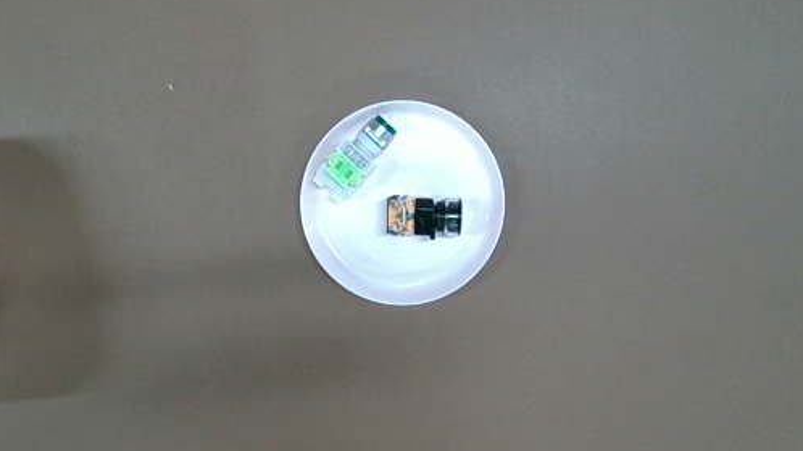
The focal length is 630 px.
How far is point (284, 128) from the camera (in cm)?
57.6
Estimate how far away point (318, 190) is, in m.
0.571
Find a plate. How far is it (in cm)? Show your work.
Pixel: (439, 158)
Opposite edges: (402, 100), (402, 305)
Size in the image = 305 - 100 = 205 px
Actual size: about 18.6 cm
Distance from the camera = focal length * actual size / size in the image = 630 * 18.6 / 205 = 57.2 cm
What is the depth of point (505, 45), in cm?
55.6
